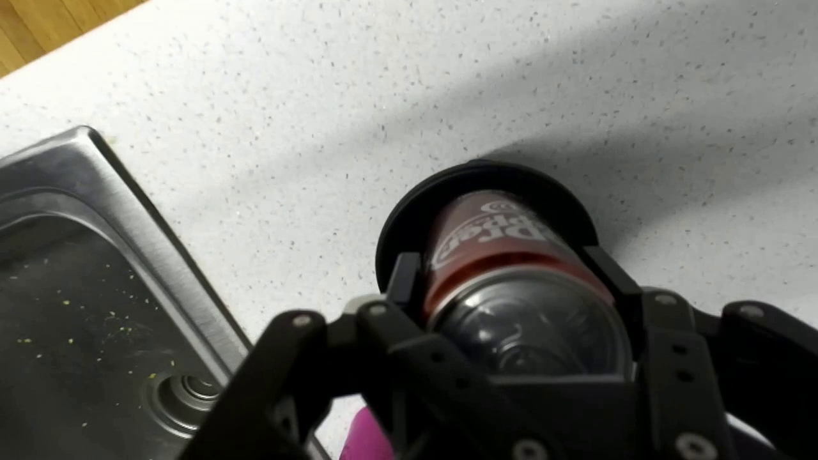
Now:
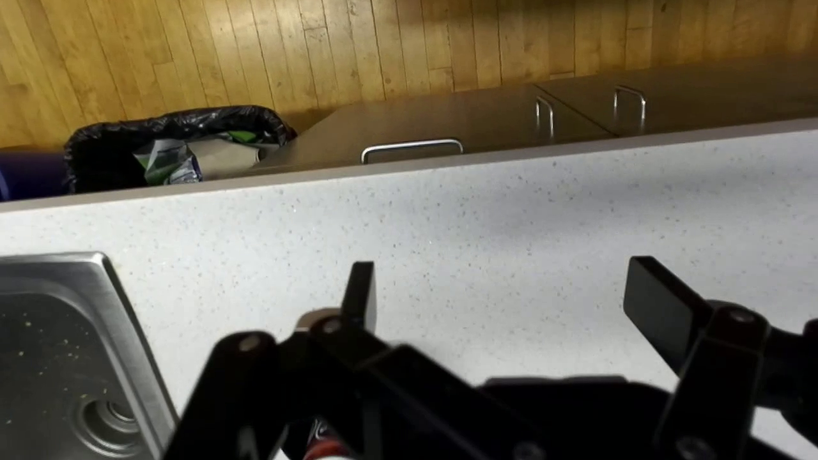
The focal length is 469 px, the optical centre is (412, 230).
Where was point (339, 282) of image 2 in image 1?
[407, 71]
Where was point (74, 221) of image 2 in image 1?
[37, 87]
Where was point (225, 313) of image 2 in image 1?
[268, 171]
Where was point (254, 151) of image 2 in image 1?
hidden
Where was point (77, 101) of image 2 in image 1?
hidden
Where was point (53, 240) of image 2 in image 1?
[22, 126]
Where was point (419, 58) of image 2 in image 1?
out of view
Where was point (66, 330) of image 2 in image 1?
[82, 256]
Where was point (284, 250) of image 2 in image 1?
[320, 41]
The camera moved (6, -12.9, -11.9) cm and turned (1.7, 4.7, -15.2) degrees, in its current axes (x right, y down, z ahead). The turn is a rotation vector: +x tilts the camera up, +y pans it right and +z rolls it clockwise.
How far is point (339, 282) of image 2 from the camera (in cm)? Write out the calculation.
In image 1: (407, 71)
Lens distortion: small
Without the rotation = (407, 71) rotated by (-1.7, -4.7, 15.2) degrees = (409, 85)
Shift in y = 85 − 282 = -197 px
Pixels from centre = 85 − 230 = -145 px
Depth = (focal length × move down − pixels from centre × move ahead) / shift = (469 × (-12.9) − (-145) × (-11.9)) / (-197) = (-6050.1 − 1725.5) / (-197) = -7775.6 / (-197) = 39.5 cm
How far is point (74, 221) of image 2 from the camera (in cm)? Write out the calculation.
In image 1: (37, 87)
Lens distortion: small
Without the rotation = (37, 87) rotated by (-1.7, -4.7, 15.2) degrees = (28, -11)
Shift in y = -11 − 221 = -232 px
Pixels from centre = -11 − 230 = -241 px
Depth = (focal length × move down − pixels from centre × move ahead) / shift = (469 × (-12.9) − (-241) × (-11.9)) / (-232) = (-6050.1 − 2867.9) / (-232) = -8918 / (-232) = 38.4 cm
